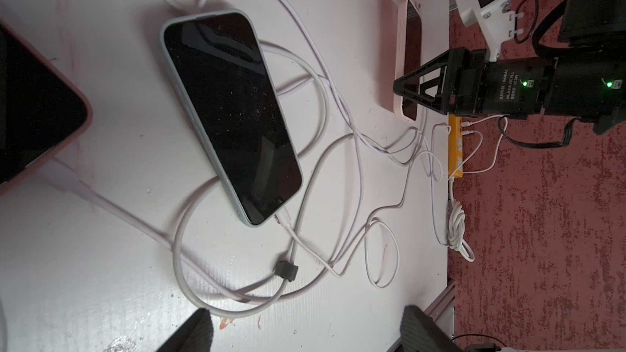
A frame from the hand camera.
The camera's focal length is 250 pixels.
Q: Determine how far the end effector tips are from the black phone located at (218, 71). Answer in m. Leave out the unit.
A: 0.163
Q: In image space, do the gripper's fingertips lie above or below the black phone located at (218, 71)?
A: below
